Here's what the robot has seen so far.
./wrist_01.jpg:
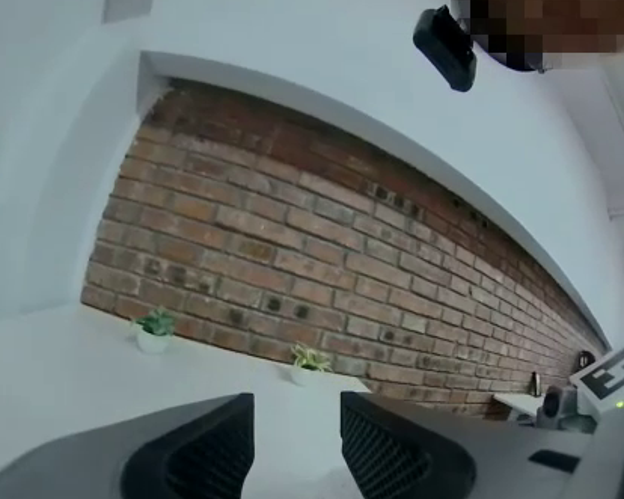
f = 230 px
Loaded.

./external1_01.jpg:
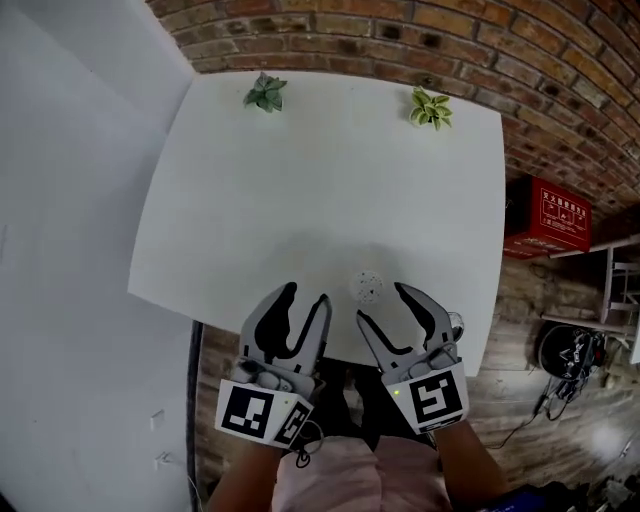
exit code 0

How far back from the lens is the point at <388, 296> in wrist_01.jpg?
roughly 26.0 inches
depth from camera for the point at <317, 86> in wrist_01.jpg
roughly 19.9 inches
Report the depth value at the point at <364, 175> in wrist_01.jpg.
roughly 27.0 inches
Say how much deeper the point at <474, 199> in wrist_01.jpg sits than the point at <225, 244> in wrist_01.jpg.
roughly 6.6 inches
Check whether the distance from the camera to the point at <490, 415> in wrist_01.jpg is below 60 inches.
yes
